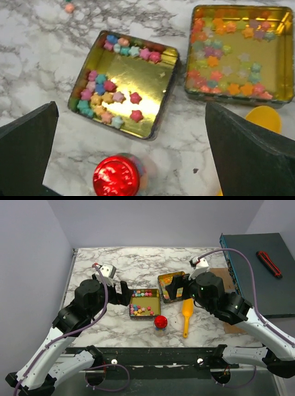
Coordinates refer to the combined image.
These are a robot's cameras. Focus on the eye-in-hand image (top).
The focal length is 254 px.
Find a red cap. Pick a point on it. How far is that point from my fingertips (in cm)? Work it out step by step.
Where the fingertips would meet: at (129, 108), depth ≈ 14.9 cm
Red cap: at (116, 179), depth ≈ 33.2 cm
Forward = object depth - fingertip depth = 33.2 - 14.9 = 18.3 cm
Right of the fingertips ≈ -2.4 cm
Down from the fingertips ≈ 11.7 cm
Straight-line distance = √(forward² + right² + down²) = √(18.3² + (-2.4)² + 11.7²) = 21.9 cm
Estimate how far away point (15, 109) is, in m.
0.555
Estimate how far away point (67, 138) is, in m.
0.504
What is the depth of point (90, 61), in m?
0.502
